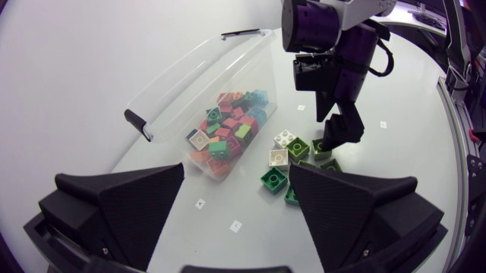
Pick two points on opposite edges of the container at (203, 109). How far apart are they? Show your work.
True size ≈ 24.3 cm
Edge pixels: (178, 60), (264, 128)
Size in pixels = √((264 − 178)² + (128 − 60)²) = 110 px
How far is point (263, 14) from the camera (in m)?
0.978
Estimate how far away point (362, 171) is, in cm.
22.2
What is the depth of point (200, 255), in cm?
21.7
